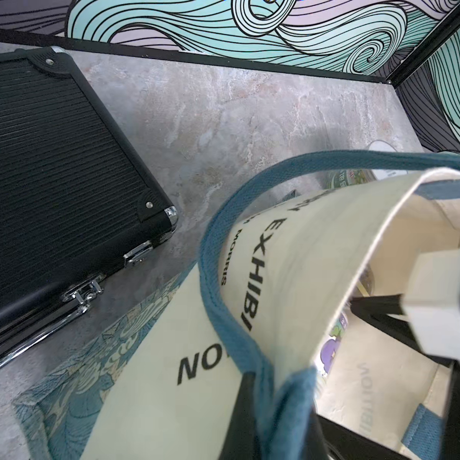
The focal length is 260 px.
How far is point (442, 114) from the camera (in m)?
0.670
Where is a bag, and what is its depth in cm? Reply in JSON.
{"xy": [243, 323], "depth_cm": 11.1}
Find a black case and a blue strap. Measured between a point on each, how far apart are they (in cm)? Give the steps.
Black case: pixel (39, 205), depth ≈ 21.2 cm
Blue strap: pixel (282, 409), depth ≈ 7.4 cm
Gap in the image plane ≈ 20.5 cm
Depth gap = 21.2 - 7.4 = 13.8 cm
Distance = √(gap in the image plane² + depth gap²) = √(20.5² + 13.8²) = 24.7 cm
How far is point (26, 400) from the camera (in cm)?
21.5
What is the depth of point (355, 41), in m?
0.569
